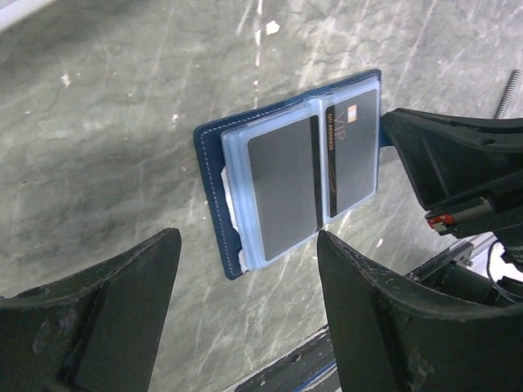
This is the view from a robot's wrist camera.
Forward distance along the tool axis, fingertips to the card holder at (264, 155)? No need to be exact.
~5 centimetres
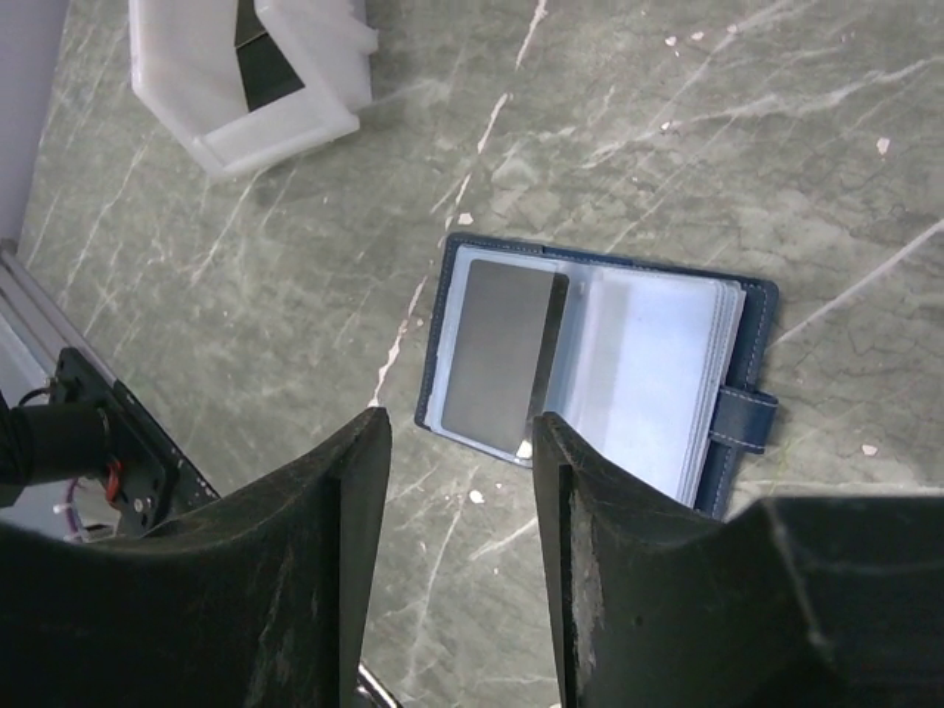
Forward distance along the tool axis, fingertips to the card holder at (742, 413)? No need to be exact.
~4 centimetres
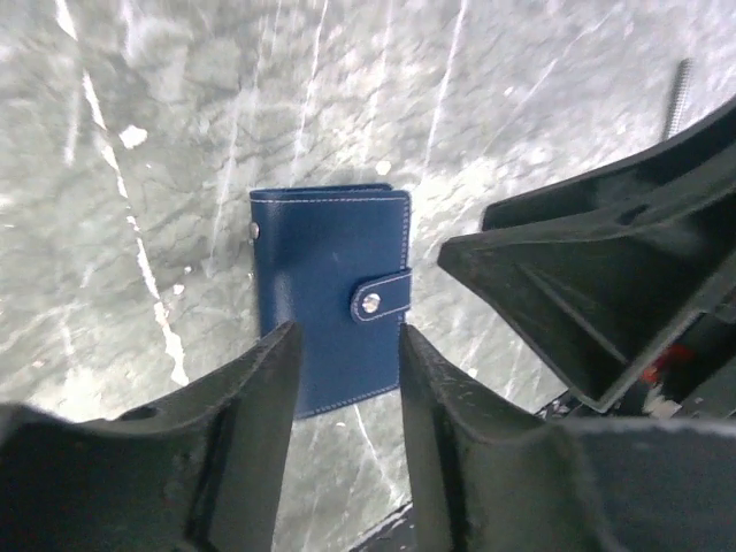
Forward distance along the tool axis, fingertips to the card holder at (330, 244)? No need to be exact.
~6 centimetres
